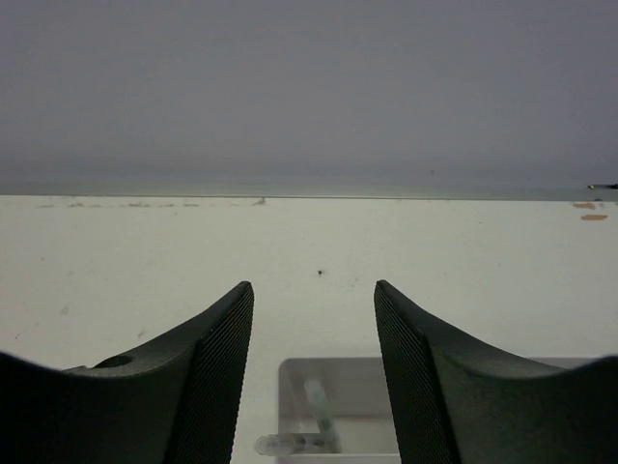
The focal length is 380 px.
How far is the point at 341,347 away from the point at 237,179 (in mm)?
263

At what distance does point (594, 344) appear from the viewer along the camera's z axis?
356 millimetres

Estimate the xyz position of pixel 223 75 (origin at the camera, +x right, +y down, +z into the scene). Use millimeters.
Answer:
(-95, -165, 386)

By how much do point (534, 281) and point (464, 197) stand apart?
0.440 feet

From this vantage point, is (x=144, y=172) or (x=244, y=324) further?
(x=144, y=172)

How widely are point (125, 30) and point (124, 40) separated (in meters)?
0.010

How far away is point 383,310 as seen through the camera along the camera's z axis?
134mm

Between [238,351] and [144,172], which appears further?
[144,172]

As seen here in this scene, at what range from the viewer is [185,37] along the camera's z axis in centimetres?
35.6

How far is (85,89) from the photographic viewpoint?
1.315 ft

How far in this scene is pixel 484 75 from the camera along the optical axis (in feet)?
1.249

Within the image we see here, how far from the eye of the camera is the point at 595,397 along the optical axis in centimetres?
3.8

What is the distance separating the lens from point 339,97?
403mm

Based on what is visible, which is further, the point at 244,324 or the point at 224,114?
the point at 224,114

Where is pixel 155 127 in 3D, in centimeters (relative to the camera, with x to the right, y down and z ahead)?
(-18.7, -12.8, 43.8)

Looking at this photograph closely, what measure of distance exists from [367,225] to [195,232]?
201mm

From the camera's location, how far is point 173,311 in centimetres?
38.2
